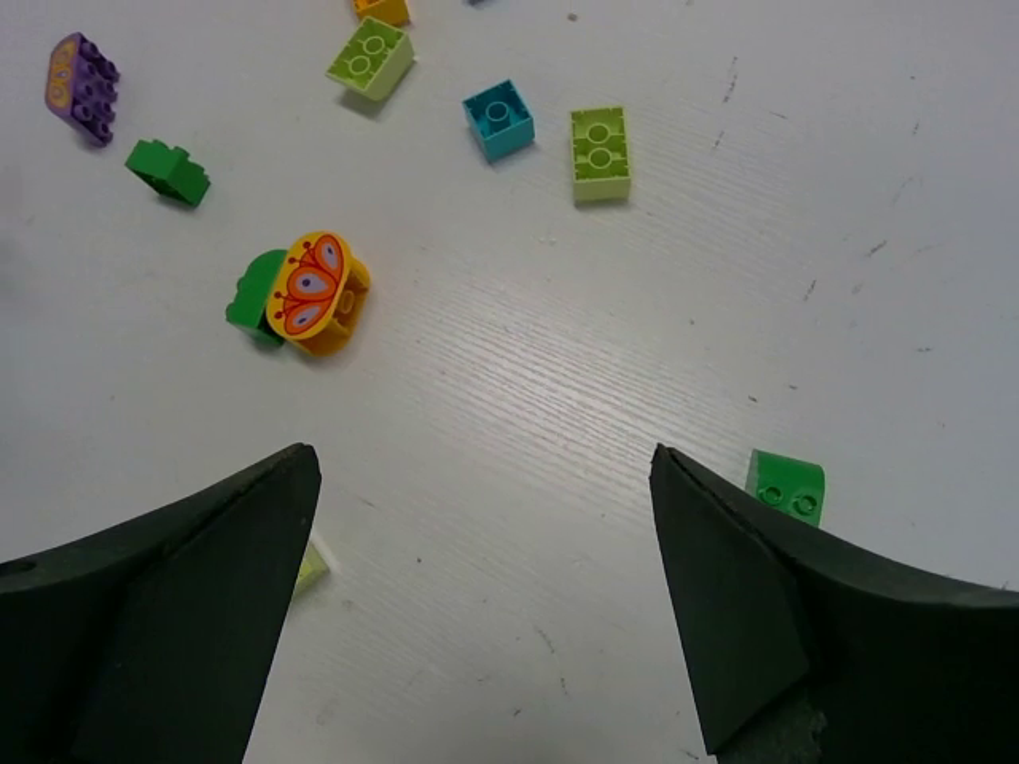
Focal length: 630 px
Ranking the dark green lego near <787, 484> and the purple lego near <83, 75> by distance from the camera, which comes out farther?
The purple lego

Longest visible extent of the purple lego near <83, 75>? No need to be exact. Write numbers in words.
Six centimetres

